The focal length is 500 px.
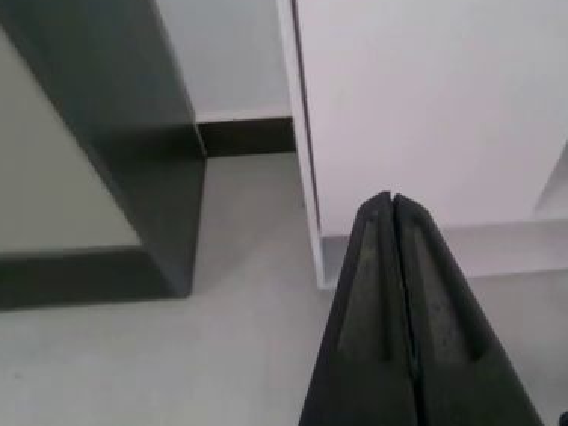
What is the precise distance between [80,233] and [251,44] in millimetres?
296

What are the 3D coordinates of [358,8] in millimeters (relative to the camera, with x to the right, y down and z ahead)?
(48, -129, 313)

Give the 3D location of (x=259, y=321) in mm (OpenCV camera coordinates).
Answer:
(-28, 130, 599)

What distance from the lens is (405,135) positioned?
1.312ft

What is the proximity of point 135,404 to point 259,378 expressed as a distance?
137 mm

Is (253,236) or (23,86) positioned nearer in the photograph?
(23,86)

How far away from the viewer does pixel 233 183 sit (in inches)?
28.22

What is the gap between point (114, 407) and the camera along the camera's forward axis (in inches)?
22.18

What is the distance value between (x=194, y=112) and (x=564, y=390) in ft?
1.90

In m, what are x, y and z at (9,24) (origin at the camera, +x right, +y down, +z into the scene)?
(-0.163, -0.113, 0.327)

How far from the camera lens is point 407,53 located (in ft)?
1.11

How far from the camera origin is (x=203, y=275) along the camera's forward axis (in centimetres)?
64.3

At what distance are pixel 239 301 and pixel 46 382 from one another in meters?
0.23

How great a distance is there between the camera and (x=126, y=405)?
0.56m

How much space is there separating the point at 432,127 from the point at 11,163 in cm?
33.8

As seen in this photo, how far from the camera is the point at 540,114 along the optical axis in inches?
14.92

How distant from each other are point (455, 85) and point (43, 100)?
0.29 m

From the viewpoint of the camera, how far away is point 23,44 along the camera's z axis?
1.110 ft

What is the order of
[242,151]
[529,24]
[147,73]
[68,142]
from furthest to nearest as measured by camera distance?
1. [242,151]
2. [147,73]
3. [68,142]
4. [529,24]

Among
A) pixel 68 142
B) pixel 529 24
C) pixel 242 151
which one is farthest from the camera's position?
pixel 242 151

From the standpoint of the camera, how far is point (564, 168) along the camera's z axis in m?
0.51

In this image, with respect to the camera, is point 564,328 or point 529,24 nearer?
point 529,24

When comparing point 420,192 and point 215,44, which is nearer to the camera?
point 420,192
